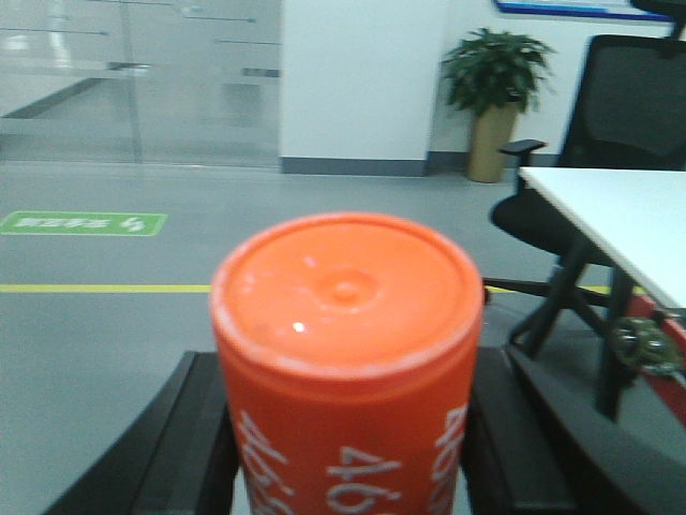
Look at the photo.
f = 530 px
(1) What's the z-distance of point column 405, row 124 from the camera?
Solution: 135.0 inches
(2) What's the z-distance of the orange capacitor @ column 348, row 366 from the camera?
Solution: 2.9 inches
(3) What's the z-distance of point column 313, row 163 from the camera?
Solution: 135.8 inches
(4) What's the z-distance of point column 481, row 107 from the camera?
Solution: 131.5 inches
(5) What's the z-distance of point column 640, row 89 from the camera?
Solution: 74.4 inches
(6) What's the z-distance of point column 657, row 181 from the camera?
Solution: 57.3 inches
